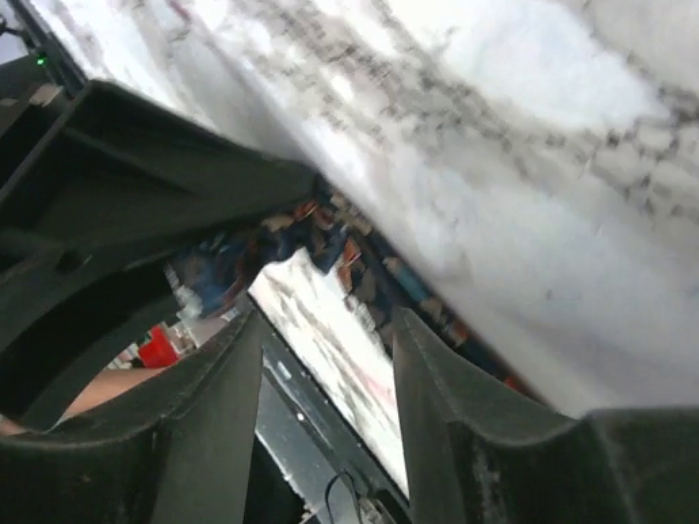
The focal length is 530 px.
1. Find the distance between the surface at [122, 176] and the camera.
Approximately 6.7 inches
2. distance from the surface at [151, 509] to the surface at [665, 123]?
Approximately 3.6 inches
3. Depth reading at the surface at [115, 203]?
Approximately 6.5 inches
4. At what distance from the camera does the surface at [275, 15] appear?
Approximately 6.1 inches
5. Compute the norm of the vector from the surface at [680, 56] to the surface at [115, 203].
Approximately 6.0 inches
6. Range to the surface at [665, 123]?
Approximately 3.2 inches
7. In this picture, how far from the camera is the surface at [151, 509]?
Approximately 2.6 inches
